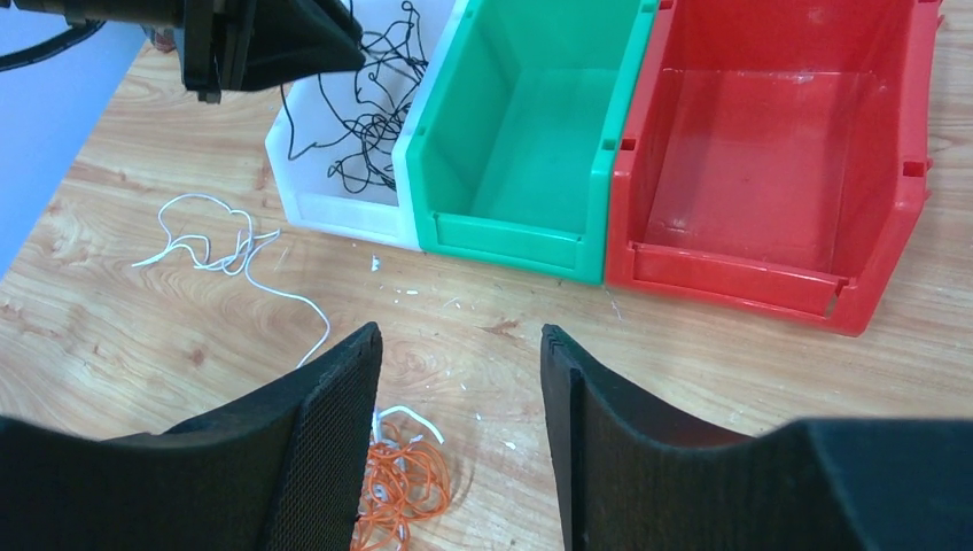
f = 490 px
### Can you tell how far the green bin near <521, 119> is from the camera (centimetres)?
36.7

### fingers to the red bin near <768, 183> how far
Report lengths in centimetres.
23.4

### gripper axis vs the green bin near <521, 119>: inside 3.7 centimeters? Return a boolean.
False

